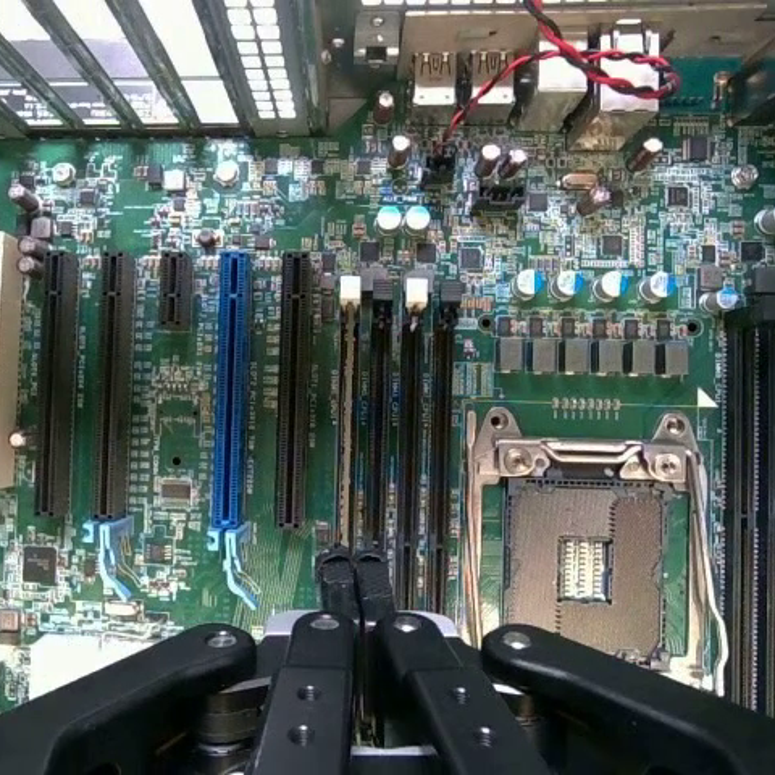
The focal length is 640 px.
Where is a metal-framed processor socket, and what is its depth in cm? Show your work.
Pixel: (594, 557)
Endpoints: (466, 541), (700, 548)
Size in the image = √((700 - 466)² + (548 - 541)²) = 234 px
Real size ≈ 7.5 cm
Depth = focal length · real size / size in the image = 640 · 7.5 / 234 = 20.5 cm
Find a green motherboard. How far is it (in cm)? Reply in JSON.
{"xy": [173, 404], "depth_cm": 21.7}
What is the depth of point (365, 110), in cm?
21.5
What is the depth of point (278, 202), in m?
0.217
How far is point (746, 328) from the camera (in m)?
0.198
